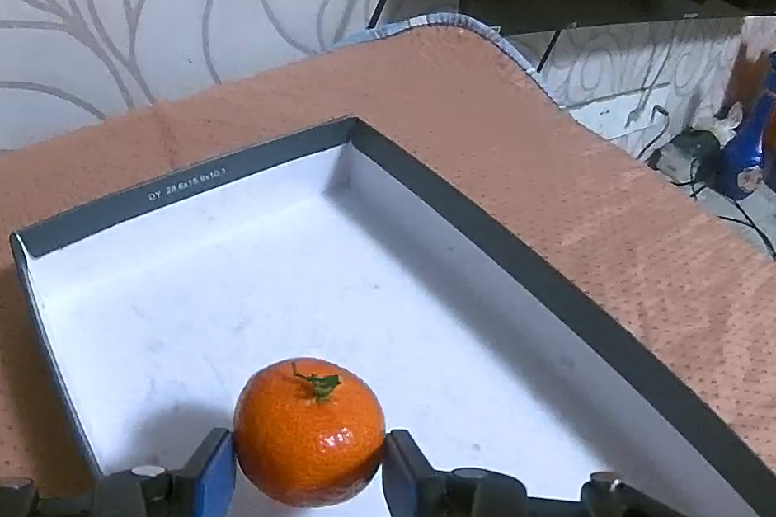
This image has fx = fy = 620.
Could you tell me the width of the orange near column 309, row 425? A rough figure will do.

37 millimetres

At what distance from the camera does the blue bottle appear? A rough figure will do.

947 millimetres

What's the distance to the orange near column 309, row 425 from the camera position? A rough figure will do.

146 millimetres

